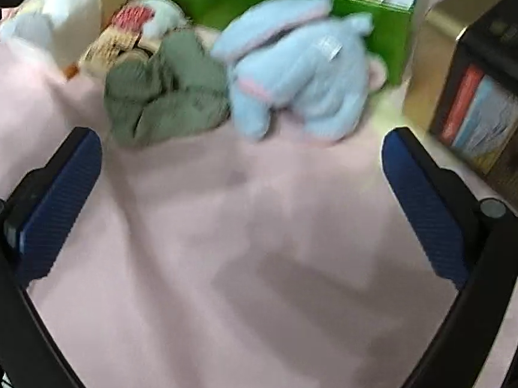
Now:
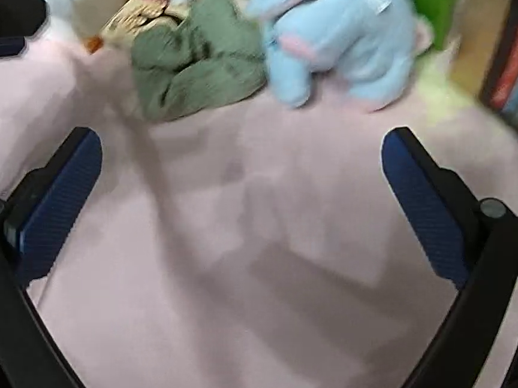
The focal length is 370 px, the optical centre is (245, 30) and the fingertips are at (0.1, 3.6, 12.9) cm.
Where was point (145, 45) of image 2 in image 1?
[119, 76]
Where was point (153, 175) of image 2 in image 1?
[125, 196]
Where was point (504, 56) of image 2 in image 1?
[451, 97]
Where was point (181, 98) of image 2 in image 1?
[151, 128]
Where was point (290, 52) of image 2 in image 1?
[248, 93]
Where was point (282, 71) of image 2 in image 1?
[243, 107]
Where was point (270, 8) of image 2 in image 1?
[232, 49]
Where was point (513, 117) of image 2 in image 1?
[462, 152]
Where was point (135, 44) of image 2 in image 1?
[109, 74]
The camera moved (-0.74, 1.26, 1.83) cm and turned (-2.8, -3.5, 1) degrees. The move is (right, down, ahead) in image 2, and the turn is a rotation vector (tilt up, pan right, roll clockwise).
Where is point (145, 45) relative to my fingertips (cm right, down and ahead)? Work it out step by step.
Same point in image 1: (119, 76)
Lens distortion: too large to triangulate
Depth by eye ≈ 24.2 cm
Right of the camera ≈ -6.7 cm
Down from the camera ≈ 1.0 cm
Offset = (right, down, depth) - fingertips = (-6.7, 1.0, 24.2) - (0.1, 3.6, 12.9) = (-6.8, -2.6, 11.3) cm
Between the fingers? no
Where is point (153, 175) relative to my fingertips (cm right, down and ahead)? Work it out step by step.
Same point in image 1: (125, 196)
Lens distortion: too large to triangulate
Depth by eye ≈ 19.7 cm
Right of the camera ≈ -5.4 cm
Down from the camera ≈ 8.4 cm
Offset = (right, down, depth) - fingertips = (-5.4, 8.4, 19.7) - (0.1, 3.6, 12.9) = (-5.5, 4.8, 6.8) cm
Between the fingers? no
